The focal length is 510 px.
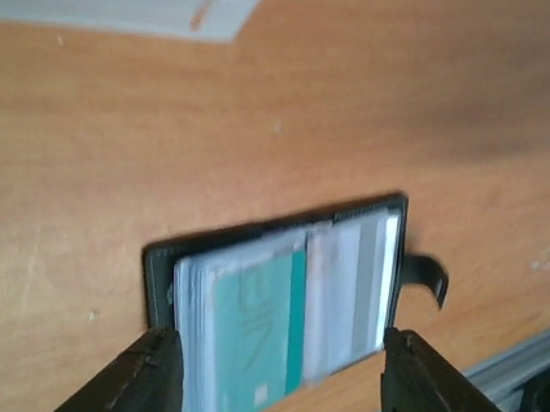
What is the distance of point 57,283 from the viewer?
0.659ft

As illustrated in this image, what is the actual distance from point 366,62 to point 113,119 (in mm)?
129

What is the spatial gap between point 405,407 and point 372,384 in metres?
0.27

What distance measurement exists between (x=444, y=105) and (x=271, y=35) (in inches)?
4.99

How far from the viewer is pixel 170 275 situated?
0.725 feet

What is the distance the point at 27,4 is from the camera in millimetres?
164

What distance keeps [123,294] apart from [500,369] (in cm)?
35.8

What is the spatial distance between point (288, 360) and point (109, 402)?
21.3 centimetres

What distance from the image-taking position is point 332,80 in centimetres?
24.3

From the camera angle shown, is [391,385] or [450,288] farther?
[450,288]

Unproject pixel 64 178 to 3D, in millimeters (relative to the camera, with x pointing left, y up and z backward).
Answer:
(79, 11, -189)

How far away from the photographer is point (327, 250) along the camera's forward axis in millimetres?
265

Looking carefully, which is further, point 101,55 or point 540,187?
point 540,187

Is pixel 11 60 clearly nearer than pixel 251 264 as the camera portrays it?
Yes

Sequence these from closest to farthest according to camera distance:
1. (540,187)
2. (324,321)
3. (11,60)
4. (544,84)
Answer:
(11,60) → (324,321) → (544,84) → (540,187)

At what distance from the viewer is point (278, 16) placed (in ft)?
0.71

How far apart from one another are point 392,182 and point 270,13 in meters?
0.12

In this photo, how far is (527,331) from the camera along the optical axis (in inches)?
17.47

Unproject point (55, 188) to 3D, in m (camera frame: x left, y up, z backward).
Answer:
(0.082, 0.007, -0.189)

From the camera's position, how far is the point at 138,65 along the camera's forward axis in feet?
0.62

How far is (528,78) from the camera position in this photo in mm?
330

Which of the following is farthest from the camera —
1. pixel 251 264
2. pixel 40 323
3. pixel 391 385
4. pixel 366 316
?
pixel 366 316

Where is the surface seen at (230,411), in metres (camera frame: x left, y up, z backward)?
(0.022, -0.101, -0.255)
